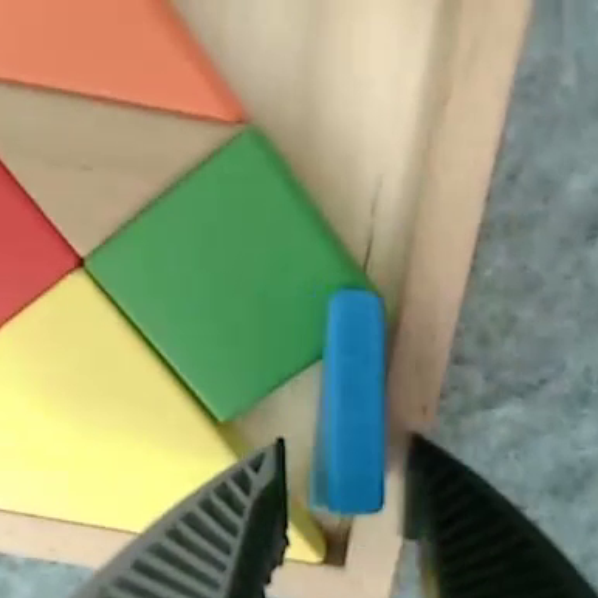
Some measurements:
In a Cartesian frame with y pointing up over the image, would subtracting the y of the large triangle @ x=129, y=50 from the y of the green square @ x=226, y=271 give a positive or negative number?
negative

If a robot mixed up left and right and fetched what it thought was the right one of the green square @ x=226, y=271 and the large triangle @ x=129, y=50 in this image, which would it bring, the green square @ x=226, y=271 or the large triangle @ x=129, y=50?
the large triangle

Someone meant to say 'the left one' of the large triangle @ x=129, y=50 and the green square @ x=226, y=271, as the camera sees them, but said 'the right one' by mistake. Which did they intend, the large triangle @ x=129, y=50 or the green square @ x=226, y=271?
the large triangle

